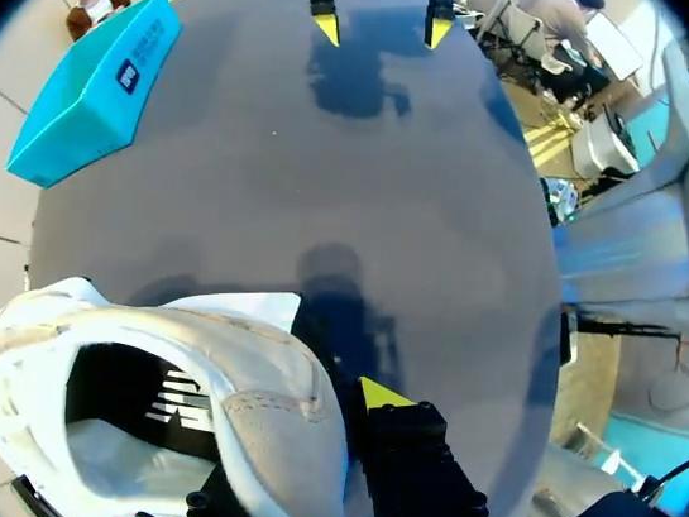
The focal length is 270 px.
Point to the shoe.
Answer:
(259, 373)

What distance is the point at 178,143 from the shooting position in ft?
0.991

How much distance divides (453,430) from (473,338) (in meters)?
0.123

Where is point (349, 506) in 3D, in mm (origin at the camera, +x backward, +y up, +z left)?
(-238, -324, -9)

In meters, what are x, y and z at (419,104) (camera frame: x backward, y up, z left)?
(-0.334, 0.227, -0.109)

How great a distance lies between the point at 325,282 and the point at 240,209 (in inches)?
5.16

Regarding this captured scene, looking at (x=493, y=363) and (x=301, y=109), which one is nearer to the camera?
(x=493, y=363)

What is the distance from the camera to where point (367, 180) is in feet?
1.010

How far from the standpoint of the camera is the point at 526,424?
0.892 ft

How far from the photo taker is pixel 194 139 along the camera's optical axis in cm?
30.4

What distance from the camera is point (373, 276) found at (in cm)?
29.0

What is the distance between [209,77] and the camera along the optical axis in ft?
1.064

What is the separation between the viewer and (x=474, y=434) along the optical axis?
267 millimetres

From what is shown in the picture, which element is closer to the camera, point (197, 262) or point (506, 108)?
point (197, 262)

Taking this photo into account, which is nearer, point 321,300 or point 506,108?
point 321,300

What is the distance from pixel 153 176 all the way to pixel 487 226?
45.7cm

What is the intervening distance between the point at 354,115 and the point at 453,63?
0.819 feet

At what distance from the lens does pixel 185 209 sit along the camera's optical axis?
28.8 centimetres
